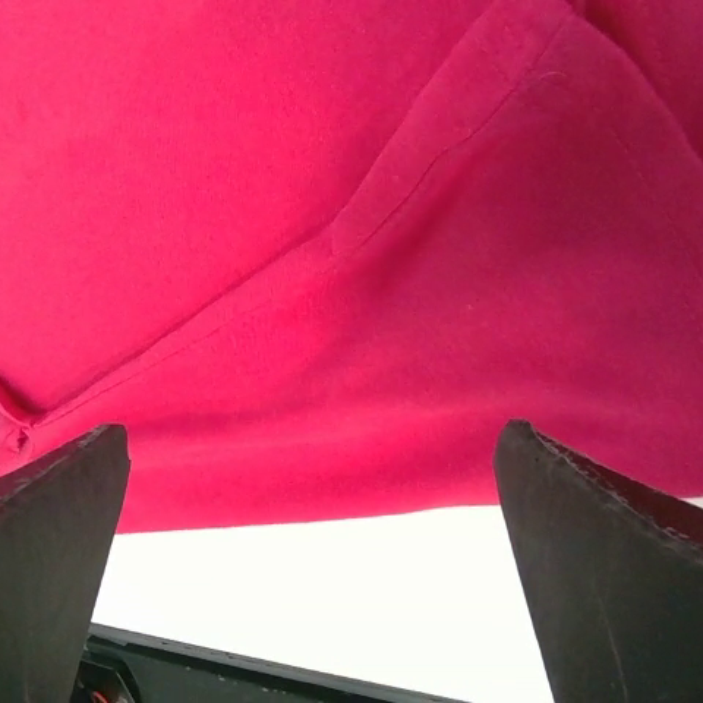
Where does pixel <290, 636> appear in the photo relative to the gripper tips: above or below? below
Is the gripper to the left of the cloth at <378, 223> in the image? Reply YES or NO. YES
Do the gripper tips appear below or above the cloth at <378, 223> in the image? below
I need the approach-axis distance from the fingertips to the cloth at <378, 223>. approx. 79 mm
